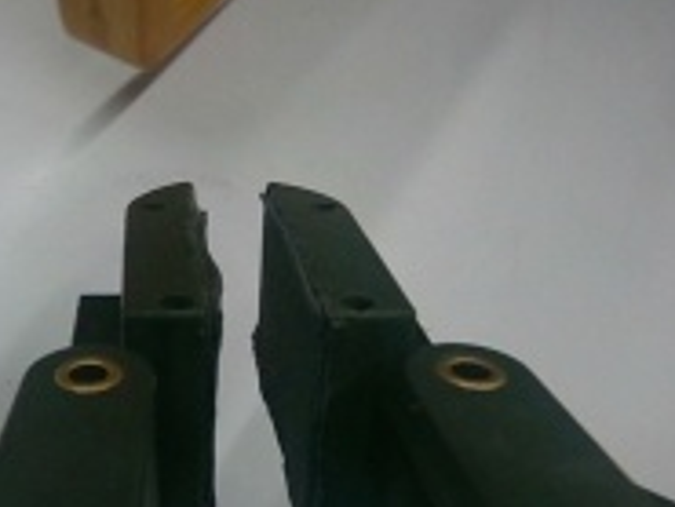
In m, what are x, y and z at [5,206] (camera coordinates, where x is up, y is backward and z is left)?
(0.010, -0.149, 0.066)

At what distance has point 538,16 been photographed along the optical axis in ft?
0.846

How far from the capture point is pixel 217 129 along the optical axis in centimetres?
18.3

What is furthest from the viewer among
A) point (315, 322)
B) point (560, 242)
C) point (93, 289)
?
point (560, 242)

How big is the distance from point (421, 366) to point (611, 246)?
138 millimetres

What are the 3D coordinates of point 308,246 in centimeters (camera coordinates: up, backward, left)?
(0.1, -9.2, 0.4)

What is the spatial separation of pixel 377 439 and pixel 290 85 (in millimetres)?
134

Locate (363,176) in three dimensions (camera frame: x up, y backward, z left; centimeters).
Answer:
(1.8, -18.9, -0.5)

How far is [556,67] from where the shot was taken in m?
0.244

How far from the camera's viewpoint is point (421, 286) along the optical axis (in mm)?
174

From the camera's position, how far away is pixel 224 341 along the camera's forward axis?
0.148 metres

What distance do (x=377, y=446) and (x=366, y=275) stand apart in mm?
18

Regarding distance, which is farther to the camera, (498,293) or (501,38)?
(501,38)

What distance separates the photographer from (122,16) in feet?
0.522

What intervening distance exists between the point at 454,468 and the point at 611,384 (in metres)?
0.120

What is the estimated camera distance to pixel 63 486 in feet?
0.189

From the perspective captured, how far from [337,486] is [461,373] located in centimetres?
1.8

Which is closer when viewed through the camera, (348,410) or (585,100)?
(348,410)

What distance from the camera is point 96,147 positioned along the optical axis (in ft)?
0.547

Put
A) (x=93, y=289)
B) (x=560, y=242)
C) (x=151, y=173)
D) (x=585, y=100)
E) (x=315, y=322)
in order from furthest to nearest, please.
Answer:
1. (x=585, y=100)
2. (x=560, y=242)
3. (x=151, y=173)
4. (x=93, y=289)
5. (x=315, y=322)

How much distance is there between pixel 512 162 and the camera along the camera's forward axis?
0.689 feet

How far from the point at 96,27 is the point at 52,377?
113mm
